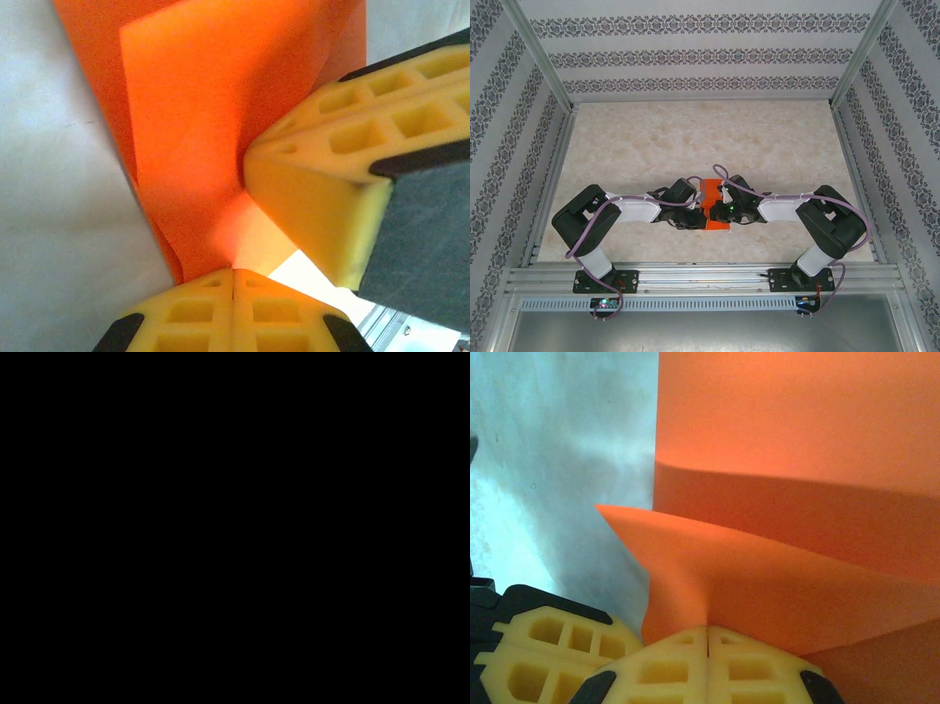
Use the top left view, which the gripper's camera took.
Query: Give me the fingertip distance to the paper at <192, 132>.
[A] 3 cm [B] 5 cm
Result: B
